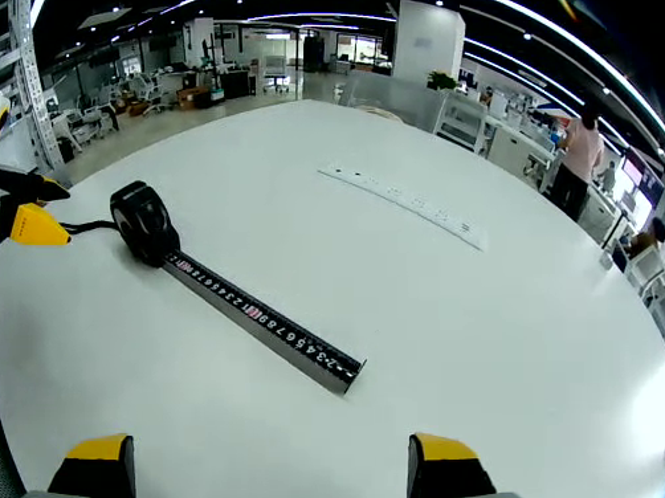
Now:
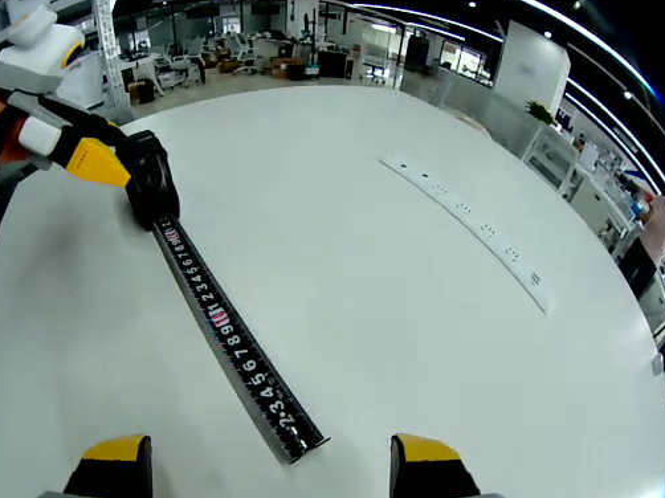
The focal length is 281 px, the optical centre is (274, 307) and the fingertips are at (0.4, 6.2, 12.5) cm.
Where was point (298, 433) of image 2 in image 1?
[343, 368]
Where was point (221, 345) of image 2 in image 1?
[266, 331]
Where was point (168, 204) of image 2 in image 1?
[172, 241]
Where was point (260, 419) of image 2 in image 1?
[313, 368]
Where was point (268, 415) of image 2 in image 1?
[318, 363]
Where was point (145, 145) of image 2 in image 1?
[142, 194]
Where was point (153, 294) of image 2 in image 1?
[185, 320]
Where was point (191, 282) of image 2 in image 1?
[220, 295]
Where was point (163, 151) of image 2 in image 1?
[158, 197]
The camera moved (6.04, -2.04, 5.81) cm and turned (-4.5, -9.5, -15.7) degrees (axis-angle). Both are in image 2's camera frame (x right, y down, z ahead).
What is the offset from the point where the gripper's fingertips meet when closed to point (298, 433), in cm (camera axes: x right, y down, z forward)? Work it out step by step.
In image 1: (343, 368)
Lens distortion: small
With the camera's turn undone = (343, 368) rotated by (4.5, 9.5, 15.7) degrees = (376, 371)
Disparity in x = 376 - 298 = 78 px
Pixels from centre = 376 - 274 = 102 px
Depth = (focal length * move right - pixels from centre * move ahead) / disparity = (281 * 6.04 - 102 * 5.81) / 78 = (1697.24 - 592.62) / 78 = 1104.62 / 78 = 14.2 cm
Right of the camera ~ 1.3 cm
Down from the camera ~ 6.9 cm
From the fingertips = (right, down, depth) - fingertips = (1.3, 6.9, 14.2) - (0.4, 6.2, 12.5) = (0.9, 0.7, 1.7) cm
Would closing now pinch that exact spot? no
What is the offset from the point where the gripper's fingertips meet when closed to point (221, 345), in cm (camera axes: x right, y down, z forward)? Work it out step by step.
In image 1: (266, 331)
Lens distortion: small
With the camera's turn undone = (266, 331) rotated by (4.5, 9.5, 15.7) degrees = (309, 313)
Disparity in x = 309 - 221 = 88 px
Pixels from centre = 309 - 274 = 35 px
Depth = (focal length * move right - pixels from centre * move ahead) / disparity = (281 * 6.04 - 35 * 5.81) / 88 = (1697.24 - 203.35) / 88 = 1493.89 / 88 = 17.0 cm
Right of the camera = (x - centre x) * depth / focal length = (221 - 274) * 17.0 / 281 = -3.2 cm
Down from the camera = (y - centre y) * depth / focal length = (345 - 307) * 17.0 / 281 = 2.3 cm
From the fingertips = (right, down, depth) - fingertips = (-3.2, 2.3, 17.0) - (0.4, 6.2, 12.5) = (-3.6, -3.9, 4.5) cm
Would closing now pinch that exact spot? no
